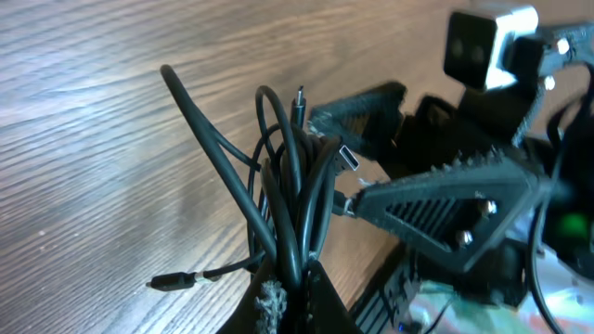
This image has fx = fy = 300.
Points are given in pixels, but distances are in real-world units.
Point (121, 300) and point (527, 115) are 30.3 cm apart.
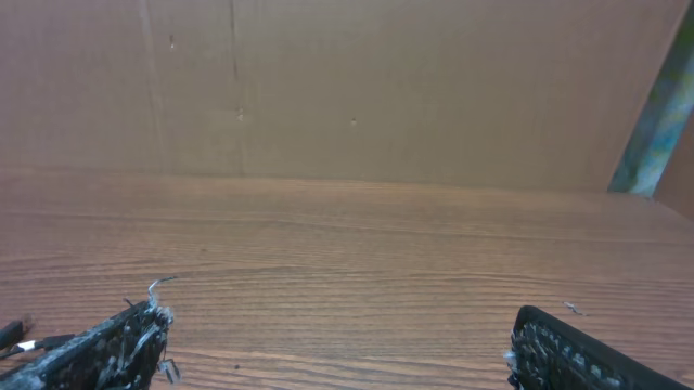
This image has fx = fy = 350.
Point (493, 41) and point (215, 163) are 49.7 cm apart.
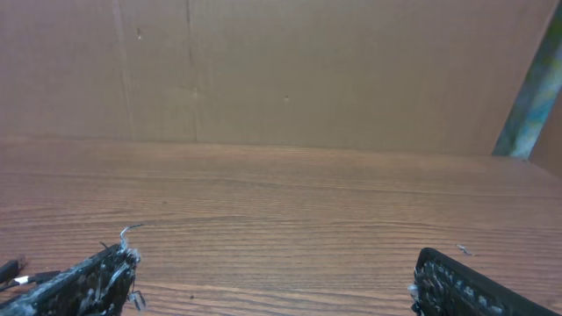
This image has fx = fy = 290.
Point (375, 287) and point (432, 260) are 24.4 cm apart.
